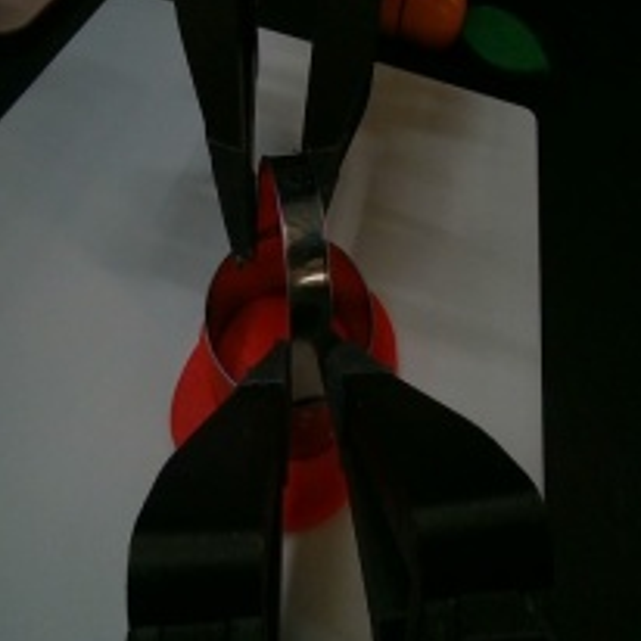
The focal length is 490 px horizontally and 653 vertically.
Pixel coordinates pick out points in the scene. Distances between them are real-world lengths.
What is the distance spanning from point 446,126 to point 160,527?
0.239 metres

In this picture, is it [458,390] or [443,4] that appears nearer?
[458,390]

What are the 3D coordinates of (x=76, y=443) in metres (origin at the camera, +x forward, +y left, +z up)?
(0.167, 0.086, -0.033)

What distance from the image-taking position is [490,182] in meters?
0.251

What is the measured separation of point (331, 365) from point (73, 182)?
163 mm

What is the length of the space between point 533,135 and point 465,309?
10.9 centimetres

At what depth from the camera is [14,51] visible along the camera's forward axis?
26.5 cm

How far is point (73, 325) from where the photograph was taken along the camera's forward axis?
0.618 ft

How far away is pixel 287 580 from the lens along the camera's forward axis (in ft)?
0.507

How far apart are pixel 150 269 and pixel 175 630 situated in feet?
0.504

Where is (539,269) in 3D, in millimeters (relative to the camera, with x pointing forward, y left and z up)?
(230, -102, 18)

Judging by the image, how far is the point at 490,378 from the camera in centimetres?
19.9

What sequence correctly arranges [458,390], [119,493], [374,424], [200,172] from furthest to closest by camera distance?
1. [200,172]
2. [458,390]
3. [119,493]
4. [374,424]

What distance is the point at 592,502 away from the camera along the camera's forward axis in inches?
7.12

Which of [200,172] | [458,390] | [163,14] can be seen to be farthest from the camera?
[163,14]

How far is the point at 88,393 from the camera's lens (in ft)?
0.577

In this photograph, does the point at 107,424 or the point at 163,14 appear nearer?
the point at 107,424

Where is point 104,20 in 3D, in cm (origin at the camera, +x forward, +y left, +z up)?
(28.3, 13.0, 13.6)

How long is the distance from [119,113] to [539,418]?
8.88 inches

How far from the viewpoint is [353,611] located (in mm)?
153

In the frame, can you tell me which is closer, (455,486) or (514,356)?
(455,486)

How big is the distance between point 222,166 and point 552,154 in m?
0.196

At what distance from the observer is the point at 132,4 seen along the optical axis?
293mm
